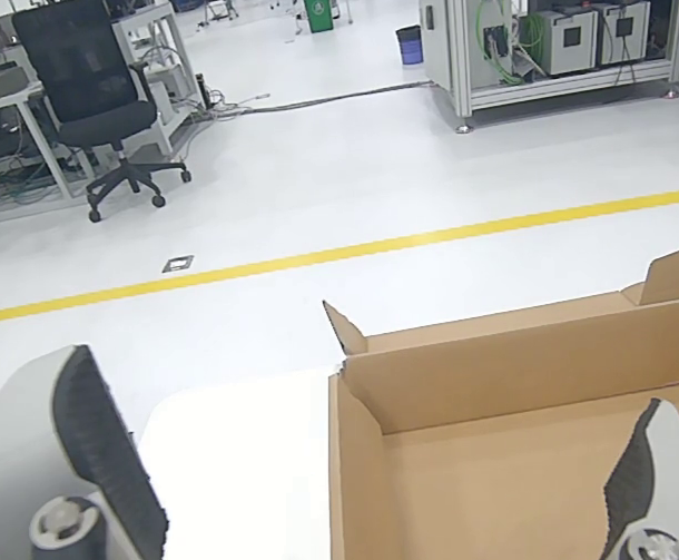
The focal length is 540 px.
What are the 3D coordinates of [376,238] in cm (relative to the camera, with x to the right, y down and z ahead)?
(15.4, -16.3, 222.6)

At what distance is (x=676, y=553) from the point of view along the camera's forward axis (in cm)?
7.3

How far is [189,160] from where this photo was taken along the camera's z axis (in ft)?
11.701

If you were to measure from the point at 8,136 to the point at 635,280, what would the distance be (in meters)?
3.883

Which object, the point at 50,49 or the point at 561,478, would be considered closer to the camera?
the point at 561,478

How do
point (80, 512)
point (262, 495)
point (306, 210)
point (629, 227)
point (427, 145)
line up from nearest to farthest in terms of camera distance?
point (80, 512) < point (262, 495) < point (629, 227) < point (306, 210) < point (427, 145)

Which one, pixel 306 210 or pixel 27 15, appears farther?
pixel 27 15

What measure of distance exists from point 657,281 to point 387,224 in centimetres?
183.6

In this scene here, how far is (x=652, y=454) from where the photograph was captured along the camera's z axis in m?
0.097

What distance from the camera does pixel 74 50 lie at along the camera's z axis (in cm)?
302.8

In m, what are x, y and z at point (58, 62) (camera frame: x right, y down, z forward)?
(-1.477, -1.133, 3.022)

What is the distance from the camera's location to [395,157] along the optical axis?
291.5 centimetres

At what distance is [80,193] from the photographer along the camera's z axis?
3.438m

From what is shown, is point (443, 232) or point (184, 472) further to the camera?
point (443, 232)

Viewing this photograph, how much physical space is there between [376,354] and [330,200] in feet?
7.437

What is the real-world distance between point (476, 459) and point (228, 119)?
13.547 ft

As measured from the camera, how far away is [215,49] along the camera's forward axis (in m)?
5.950

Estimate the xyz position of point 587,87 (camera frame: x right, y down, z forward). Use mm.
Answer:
(1341, -1039, 2994)

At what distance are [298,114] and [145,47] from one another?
3.432ft

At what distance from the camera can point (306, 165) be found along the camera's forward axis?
307.0 centimetres

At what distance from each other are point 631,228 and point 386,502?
192.3 centimetres

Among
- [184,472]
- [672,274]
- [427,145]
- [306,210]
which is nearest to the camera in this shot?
[184,472]

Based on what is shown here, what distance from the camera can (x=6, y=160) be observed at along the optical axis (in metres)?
3.893
